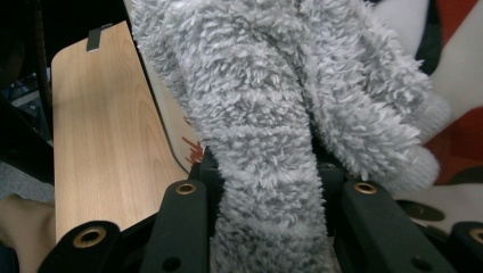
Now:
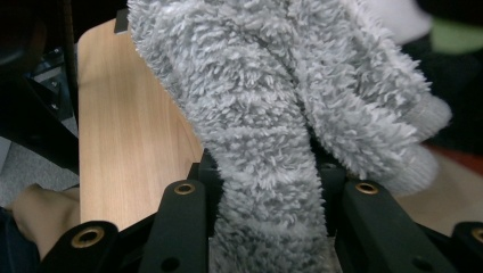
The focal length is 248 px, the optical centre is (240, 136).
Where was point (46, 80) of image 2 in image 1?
[24, 104]
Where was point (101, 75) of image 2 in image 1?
[75, 91]
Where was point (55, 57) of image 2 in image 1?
[32, 81]
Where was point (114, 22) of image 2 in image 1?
[86, 41]
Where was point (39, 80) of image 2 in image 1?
[17, 104]
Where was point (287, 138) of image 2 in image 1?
moved
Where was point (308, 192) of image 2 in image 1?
moved
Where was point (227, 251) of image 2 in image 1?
moved
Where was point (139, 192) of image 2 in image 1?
[113, 193]
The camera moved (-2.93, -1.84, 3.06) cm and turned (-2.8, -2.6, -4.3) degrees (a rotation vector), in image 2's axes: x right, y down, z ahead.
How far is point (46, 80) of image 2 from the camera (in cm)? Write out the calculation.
Match in image 1: (24, 104)
Lens distortion: small
With the camera's turn undone = (24, 104) rotated by (2.8, 2.6, 4.3) degrees = (45, 78)
Disparity in y = 78 - 80 = -2 px, too small to triangulate
Depth: about 129.3 cm
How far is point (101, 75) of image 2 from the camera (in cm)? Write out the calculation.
Match in image 1: (75, 91)
Lens distortion: small
With the camera's turn undone = (75, 91) rotated by (2.8, 2.6, 4.3) degrees = (93, 68)
Disparity in x = 93 - 101 = -8 px, too small to triangulate
Depth: about 32.9 cm
